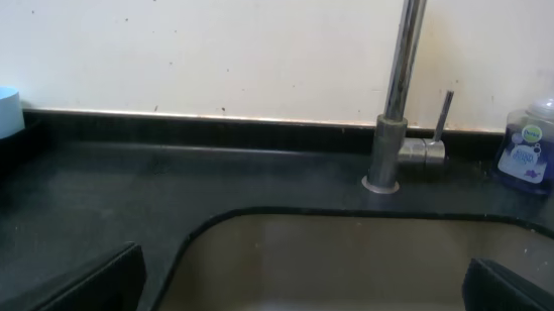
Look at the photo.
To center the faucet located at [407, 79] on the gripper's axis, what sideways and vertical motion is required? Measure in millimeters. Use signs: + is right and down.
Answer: [111, 28]
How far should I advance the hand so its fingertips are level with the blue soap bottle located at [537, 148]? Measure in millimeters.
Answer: 314
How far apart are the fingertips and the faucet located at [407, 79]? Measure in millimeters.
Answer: 321
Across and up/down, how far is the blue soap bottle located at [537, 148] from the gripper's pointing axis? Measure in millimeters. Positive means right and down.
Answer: [298, 123]
